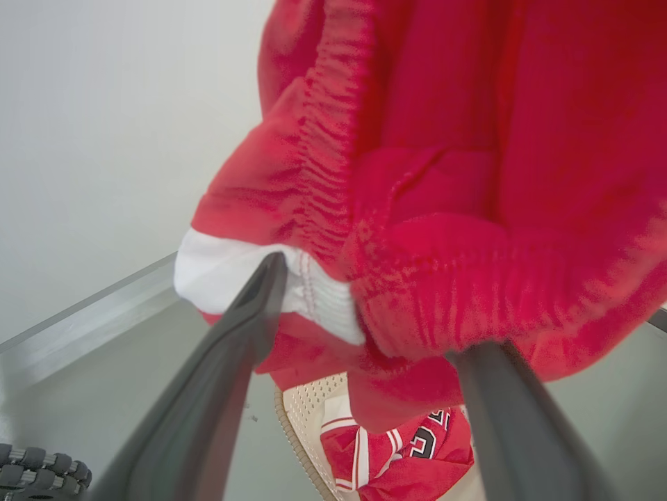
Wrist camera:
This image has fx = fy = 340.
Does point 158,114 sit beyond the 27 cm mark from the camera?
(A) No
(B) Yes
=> (B) Yes
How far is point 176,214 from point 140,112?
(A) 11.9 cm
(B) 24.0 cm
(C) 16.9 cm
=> (B) 24.0 cm
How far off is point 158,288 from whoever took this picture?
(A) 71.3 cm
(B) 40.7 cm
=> (A) 71.3 cm
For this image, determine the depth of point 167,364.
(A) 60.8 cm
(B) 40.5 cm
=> (A) 60.8 cm
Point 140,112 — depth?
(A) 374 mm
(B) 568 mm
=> (B) 568 mm
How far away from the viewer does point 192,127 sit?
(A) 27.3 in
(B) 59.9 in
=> (A) 27.3 in
